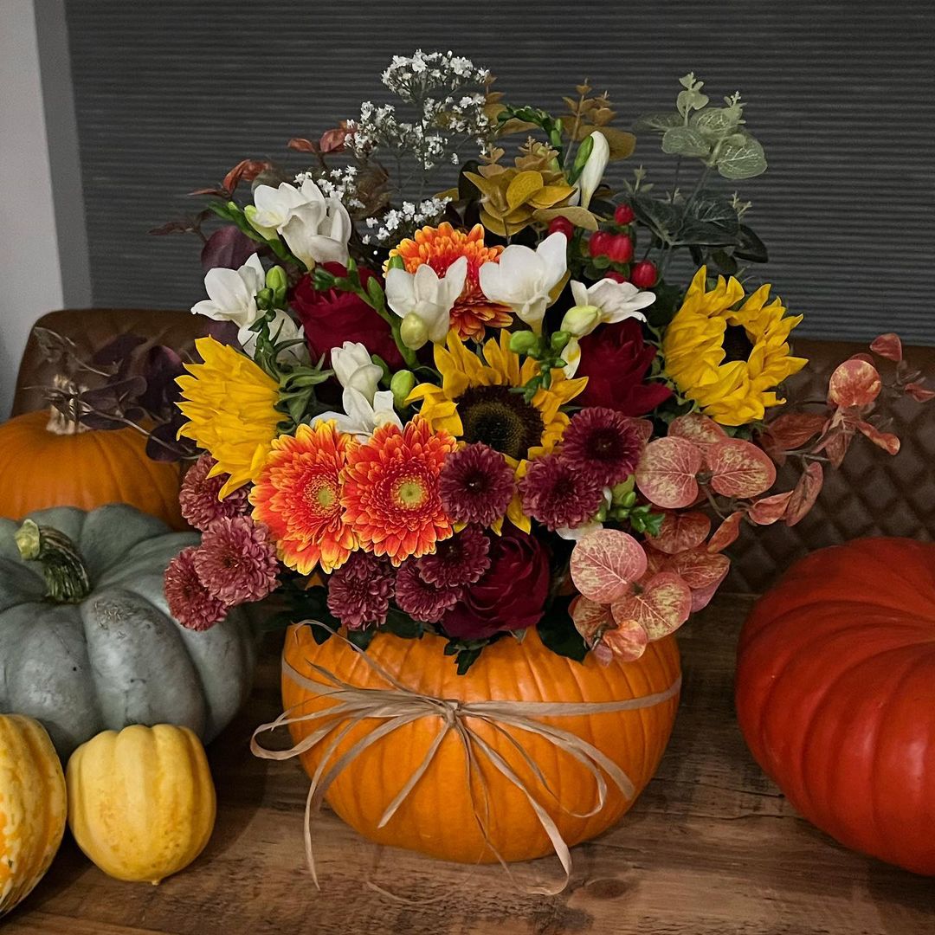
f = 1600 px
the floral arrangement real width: 435 mm
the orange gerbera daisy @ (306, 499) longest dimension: 85 mm
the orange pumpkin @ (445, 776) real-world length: 236 mm
